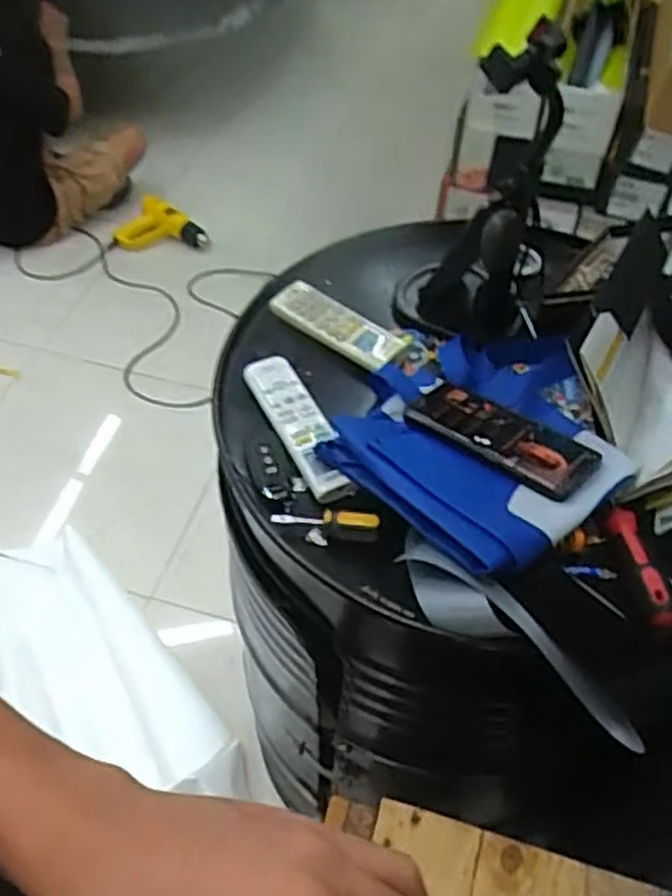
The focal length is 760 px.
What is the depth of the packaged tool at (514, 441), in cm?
67.7
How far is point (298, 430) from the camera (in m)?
0.71
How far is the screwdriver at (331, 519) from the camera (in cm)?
65.0
